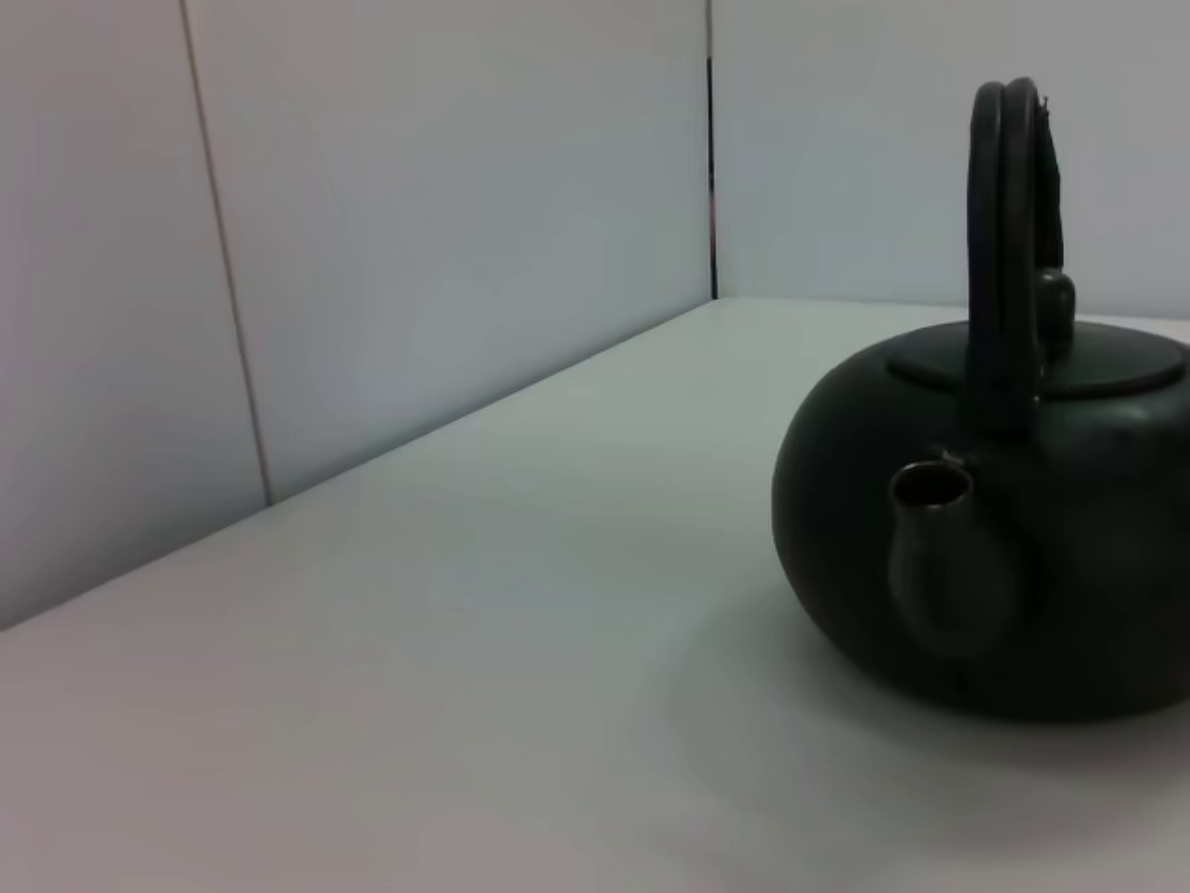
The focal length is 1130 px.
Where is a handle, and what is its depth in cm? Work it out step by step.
Location: (1014, 185)
Opposite edges: (1017, 433), (1024, 79)
Apparent span = √((1024 − 1017)² + (433 − 79)²) = 354 px
Real span ≈ 8.3 cm
Distance from the camera = focal length × real span ÷ apparent span = 1130 × 8.3 ÷ 354 = 26.5 cm
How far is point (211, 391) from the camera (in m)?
0.458
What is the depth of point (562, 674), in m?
0.332
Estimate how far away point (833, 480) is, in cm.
28.9
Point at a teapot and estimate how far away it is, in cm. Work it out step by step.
Location: (1055, 605)
Opposite edges: (980, 88), (980, 713)
Apparent span = 713 − 88 = 625 px
Real span ≈ 15.2 cm
Distance from the camera = focal length × real span ÷ apparent span = 1130 × 15.2 ÷ 625 = 27.5 cm
